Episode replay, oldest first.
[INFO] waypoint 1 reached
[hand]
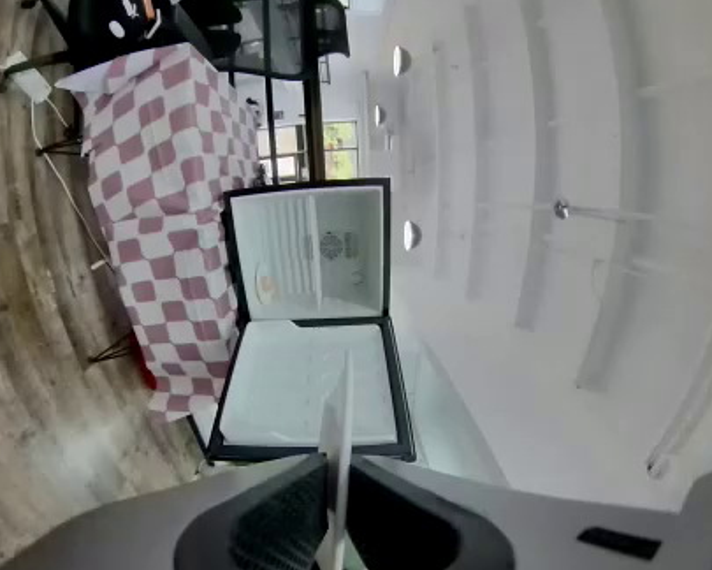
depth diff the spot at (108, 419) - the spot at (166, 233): 19 centimeters
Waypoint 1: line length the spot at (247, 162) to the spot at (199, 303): 59 centimeters
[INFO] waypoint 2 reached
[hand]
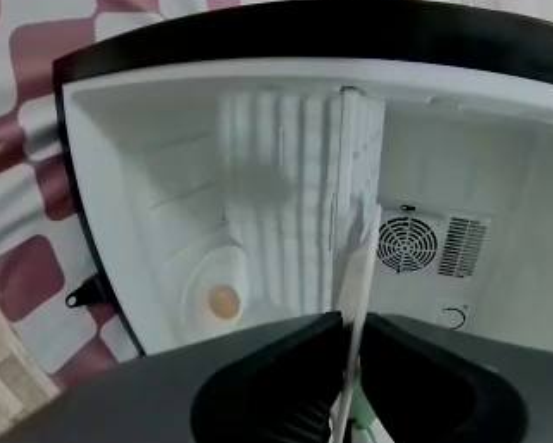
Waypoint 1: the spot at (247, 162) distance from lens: 93 centimeters
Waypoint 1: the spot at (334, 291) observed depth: 98 centimeters
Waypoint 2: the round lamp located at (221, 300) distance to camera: 36 centimeters
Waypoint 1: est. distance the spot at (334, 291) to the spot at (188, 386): 60 centimeters
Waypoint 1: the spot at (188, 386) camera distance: 72 centimeters
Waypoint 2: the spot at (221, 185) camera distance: 35 centimeters
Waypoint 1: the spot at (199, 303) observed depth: 64 centimeters
